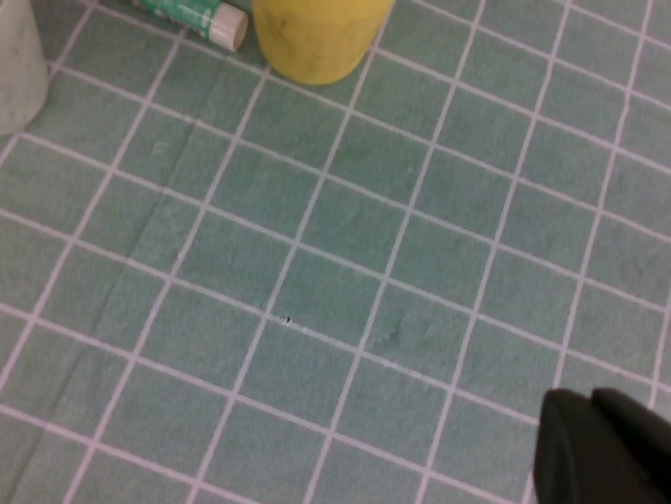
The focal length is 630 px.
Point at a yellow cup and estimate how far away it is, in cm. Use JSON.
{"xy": [316, 41], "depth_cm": 29.8}
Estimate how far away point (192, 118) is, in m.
0.332
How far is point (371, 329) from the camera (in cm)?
31.6
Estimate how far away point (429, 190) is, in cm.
34.2
